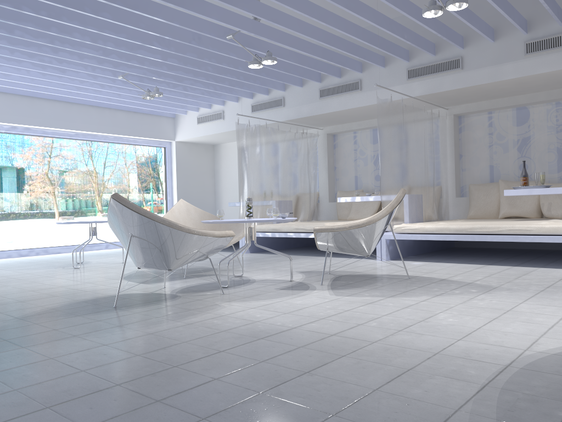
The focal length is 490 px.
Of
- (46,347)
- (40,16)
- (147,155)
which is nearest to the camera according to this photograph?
(46,347)

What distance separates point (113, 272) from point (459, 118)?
5.17 meters

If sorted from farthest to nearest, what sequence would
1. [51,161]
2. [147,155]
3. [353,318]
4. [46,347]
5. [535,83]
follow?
[147,155] > [51,161] > [535,83] > [353,318] > [46,347]

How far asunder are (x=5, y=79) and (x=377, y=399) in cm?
679

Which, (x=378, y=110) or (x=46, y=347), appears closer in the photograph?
(x=46, y=347)

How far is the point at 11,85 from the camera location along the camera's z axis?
690 cm

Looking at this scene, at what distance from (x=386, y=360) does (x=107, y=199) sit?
936 centimetres

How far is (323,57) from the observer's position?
19.8ft

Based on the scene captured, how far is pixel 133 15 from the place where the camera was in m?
4.81

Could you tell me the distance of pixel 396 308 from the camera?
9.56 ft

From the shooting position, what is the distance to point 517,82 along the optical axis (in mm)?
5641

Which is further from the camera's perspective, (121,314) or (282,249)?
(282,249)

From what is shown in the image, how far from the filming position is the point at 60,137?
26.1ft

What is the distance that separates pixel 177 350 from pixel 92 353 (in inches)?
14.8

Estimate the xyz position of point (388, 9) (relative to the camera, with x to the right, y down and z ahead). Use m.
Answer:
(1.34, -2.53, 6.10)

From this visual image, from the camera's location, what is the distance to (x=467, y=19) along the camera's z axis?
16.2 feet

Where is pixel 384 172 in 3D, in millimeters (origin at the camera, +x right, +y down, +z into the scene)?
(1183, -436, 5566)

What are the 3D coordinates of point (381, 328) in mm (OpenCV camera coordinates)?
(503, 591, 2444)

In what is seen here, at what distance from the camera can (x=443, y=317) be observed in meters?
2.65

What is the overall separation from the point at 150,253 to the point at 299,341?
152 cm

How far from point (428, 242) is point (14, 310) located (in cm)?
479

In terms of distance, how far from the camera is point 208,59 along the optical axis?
599 cm

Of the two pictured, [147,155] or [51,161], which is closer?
[51,161]
